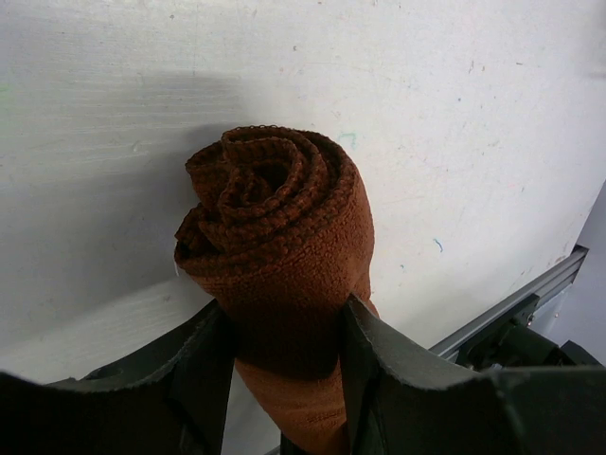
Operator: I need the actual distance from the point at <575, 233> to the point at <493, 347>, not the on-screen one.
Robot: Approx. 253 mm.
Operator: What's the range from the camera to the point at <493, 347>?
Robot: Approx. 476 mm.
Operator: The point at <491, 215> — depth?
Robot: Approx. 342 mm.
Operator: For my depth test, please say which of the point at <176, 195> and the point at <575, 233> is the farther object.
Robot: The point at <575, 233>.
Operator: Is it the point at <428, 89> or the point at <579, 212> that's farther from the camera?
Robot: The point at <579, 212>.
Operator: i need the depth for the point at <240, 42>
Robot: Approx. 135 mm.
